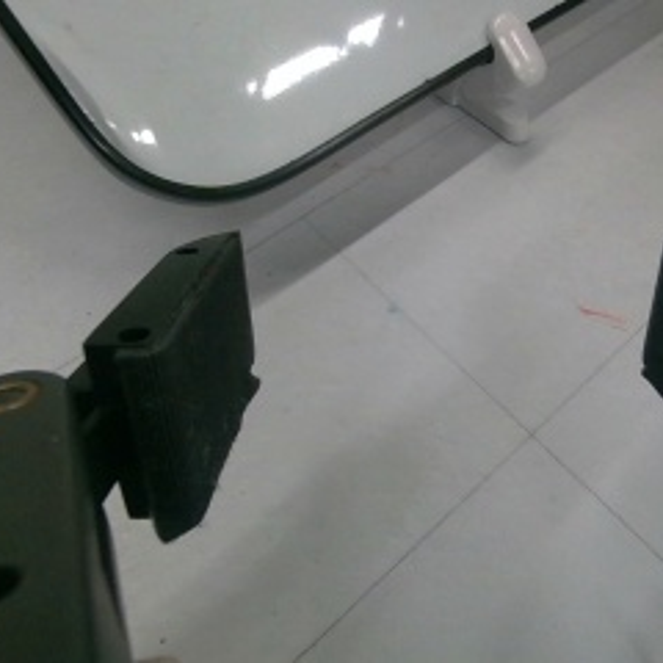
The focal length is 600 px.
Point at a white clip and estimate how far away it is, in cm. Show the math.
Location: (484, 92)
Opposite edges: (483, 123), (534, 38)
Apparent span = √((534 - 483)² + (123 - 38)²) = 99 px
Real span ≈ 3.2 cm
Distance = focal length × real span / apparent span = 600 × 3.2 / 99 = 19.4 cm
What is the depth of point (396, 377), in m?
0.154
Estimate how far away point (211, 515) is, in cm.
13.4
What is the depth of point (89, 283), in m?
0.167
